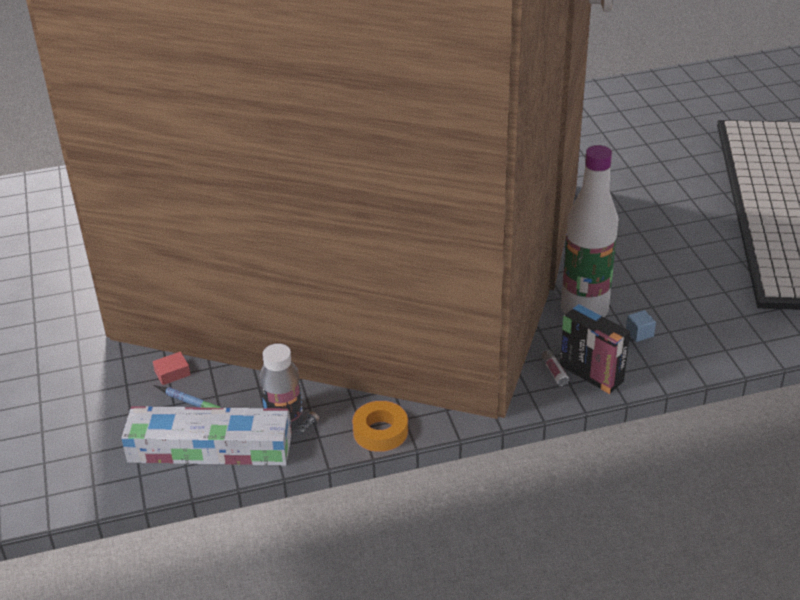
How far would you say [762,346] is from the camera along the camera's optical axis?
4.854 ft

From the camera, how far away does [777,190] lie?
1.702 metres

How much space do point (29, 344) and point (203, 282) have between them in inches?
10.62

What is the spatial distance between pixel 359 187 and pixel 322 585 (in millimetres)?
1000

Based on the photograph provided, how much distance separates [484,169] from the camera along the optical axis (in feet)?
3.896

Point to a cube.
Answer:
(640, 325)

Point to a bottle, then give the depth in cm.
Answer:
[281, 383], 134.2 cm

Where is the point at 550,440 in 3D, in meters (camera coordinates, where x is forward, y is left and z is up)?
(2.293, -0.282, -0.264)

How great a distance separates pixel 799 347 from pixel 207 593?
1075 millimetres

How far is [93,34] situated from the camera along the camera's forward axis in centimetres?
123.2

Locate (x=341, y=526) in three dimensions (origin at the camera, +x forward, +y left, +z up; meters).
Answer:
(2.146, 0.103, -0.398)

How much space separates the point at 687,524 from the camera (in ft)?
6.988

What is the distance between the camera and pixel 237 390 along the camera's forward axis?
1.443 m

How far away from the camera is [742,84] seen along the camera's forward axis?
1.963 meters

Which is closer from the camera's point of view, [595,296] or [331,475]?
[331,475]

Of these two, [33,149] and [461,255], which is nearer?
[461,255]

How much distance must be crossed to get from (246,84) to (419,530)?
1.125 metres

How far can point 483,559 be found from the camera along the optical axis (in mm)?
2082

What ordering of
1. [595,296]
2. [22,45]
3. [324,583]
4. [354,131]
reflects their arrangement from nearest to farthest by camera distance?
[354,131], [595,296], [324,583], [22,45]
